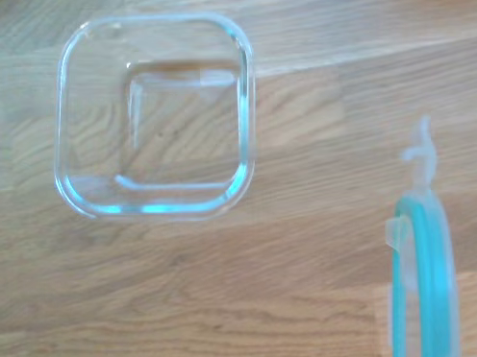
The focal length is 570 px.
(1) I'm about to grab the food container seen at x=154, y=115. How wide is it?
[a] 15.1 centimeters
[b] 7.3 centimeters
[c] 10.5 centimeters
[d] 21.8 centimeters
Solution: a
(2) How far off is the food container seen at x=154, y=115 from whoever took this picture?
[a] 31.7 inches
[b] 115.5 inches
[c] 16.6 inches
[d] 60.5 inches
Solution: c
